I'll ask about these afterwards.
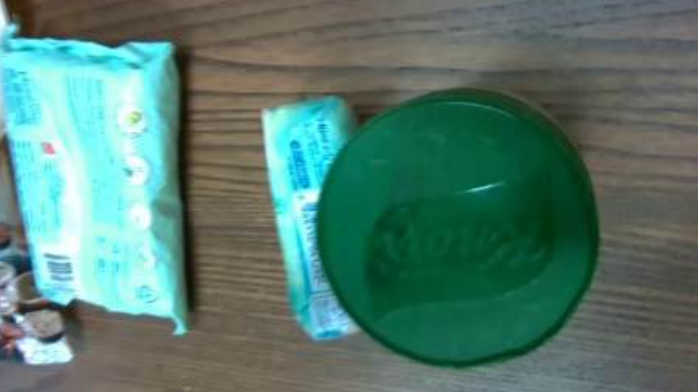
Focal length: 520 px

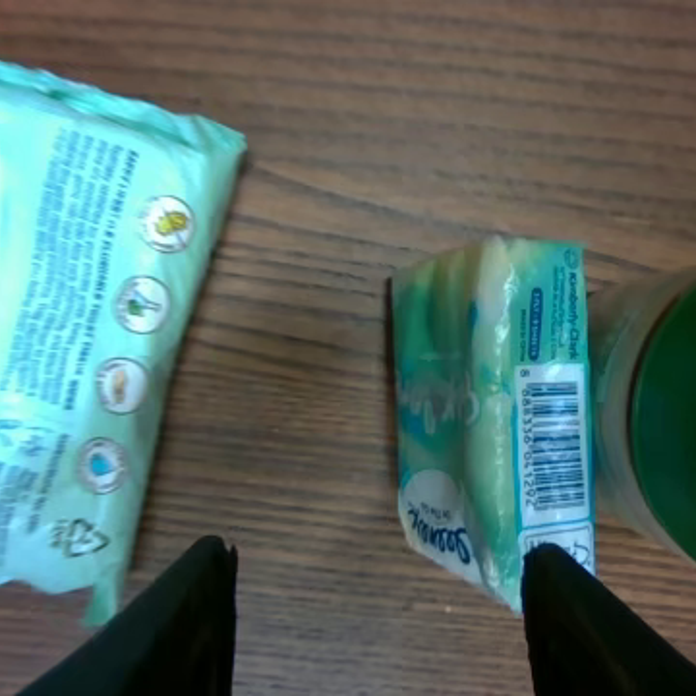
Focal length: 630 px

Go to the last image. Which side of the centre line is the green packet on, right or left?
right

